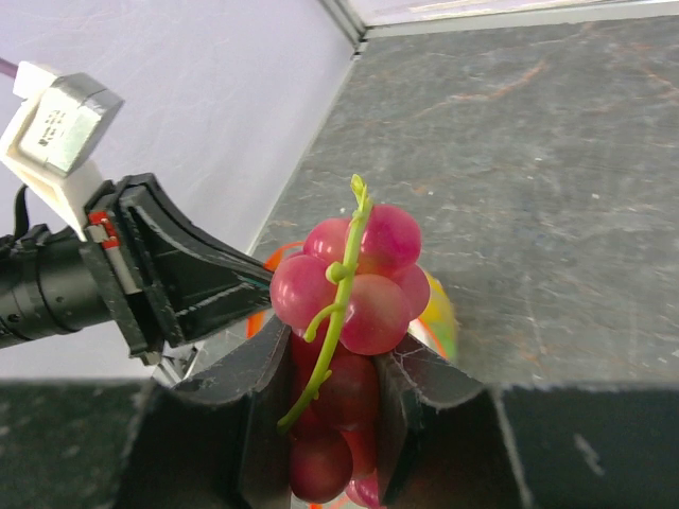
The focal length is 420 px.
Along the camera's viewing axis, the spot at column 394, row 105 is 65.1 centimetres out.
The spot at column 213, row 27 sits 64.3 centimetres from the camera.
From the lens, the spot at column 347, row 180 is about 64.9 centimetres away.
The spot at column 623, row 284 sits 37.8 centimetres from the camera.
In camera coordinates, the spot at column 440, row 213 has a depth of 52.5 centimetres.
